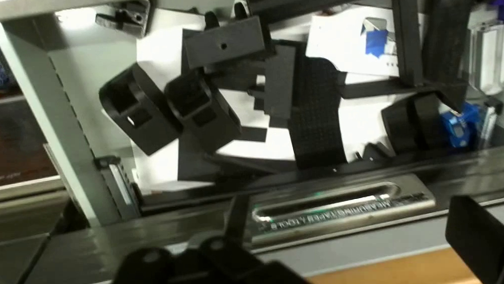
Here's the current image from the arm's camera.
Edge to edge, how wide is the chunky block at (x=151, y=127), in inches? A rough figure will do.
About 2 inches, judging by the image.
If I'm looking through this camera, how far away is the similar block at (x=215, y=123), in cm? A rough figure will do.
Approximately 39 centimetres.
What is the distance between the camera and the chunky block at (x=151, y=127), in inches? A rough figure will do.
It's roughly 15 inches from the lens.
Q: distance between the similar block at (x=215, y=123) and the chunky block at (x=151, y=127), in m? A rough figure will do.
~0.07 metres
